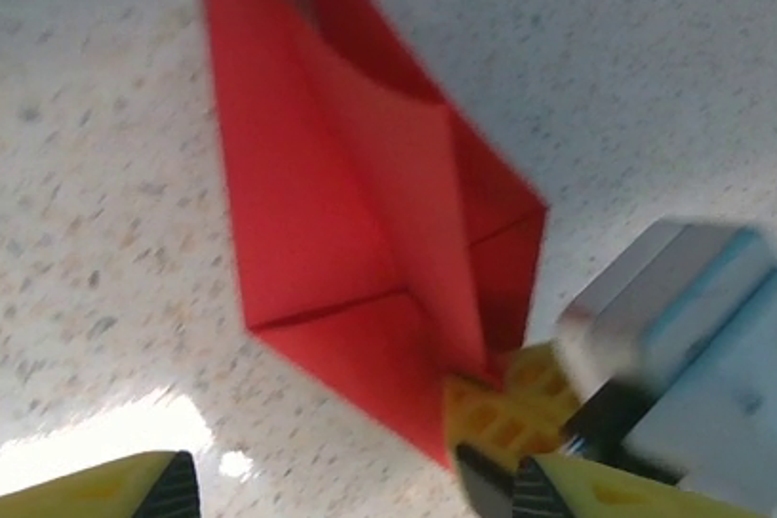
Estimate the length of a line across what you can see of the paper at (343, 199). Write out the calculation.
True size ≈ 12.8 cm
Opposite edges: (208, 32), (486, 377)
Size in the image = √((486 − 208)² + (377 − 32)²) = 443 px
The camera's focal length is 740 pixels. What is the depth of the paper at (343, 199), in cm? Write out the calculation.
Distance = focal length × true size / size in the image = 740 × 12.8 / 443 = 21.4 cm
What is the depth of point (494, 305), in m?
0.228
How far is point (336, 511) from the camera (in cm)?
23.8
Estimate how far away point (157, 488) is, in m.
0.078
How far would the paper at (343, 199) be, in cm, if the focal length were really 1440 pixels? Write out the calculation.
Distance = focal length × true size / size in the image = 1440 × 12.8 / 443 = 41.6 cm
